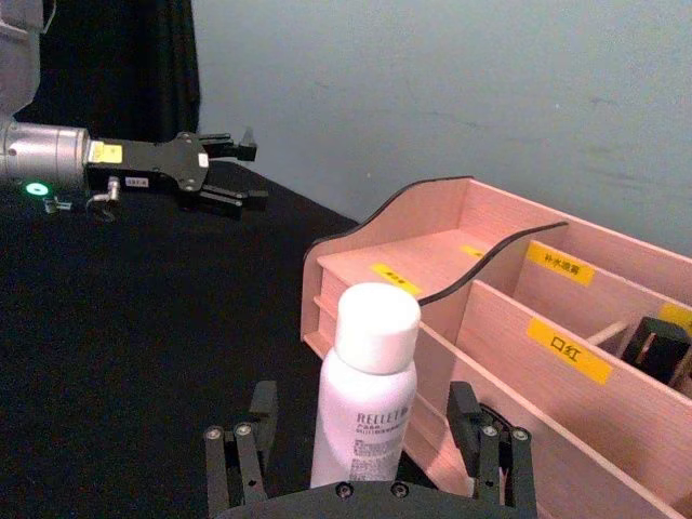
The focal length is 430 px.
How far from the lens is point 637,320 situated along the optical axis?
10.51 inches

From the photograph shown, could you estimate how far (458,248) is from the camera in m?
0.400

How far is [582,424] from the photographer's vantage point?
0.806ft

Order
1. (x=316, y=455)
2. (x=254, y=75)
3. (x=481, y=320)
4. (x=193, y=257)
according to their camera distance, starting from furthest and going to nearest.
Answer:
(x=254, y=75)
(x=193, y=257)
(x=481, y=320)
(x=316, y=455)

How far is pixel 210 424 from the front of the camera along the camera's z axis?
29.3cm

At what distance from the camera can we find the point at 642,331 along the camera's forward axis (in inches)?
9.13

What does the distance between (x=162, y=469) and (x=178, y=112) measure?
2.799 feet

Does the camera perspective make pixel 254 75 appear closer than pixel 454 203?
No

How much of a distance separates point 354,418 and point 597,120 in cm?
36.7

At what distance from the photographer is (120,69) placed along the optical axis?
853mm

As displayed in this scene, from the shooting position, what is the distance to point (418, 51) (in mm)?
513

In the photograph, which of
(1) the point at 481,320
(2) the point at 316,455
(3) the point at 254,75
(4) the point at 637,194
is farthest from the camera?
(3) the point at 254,75

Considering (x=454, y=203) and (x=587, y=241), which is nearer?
(x=587, y=241)

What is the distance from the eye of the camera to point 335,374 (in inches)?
7.26

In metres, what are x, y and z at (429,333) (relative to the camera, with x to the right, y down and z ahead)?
(0.053, 0.045, 0.259)

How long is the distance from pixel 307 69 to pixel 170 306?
0.446 m

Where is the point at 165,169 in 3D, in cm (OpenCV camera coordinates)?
(-15.3, -7.8, 36.7)

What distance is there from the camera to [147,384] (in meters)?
0.319

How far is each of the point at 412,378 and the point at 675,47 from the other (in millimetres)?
356

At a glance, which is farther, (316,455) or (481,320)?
(481,320)

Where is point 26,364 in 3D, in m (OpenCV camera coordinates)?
(-0.243, 0.081, 0.323)

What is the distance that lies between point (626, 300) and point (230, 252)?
1.353 ft

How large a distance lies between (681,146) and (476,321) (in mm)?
237
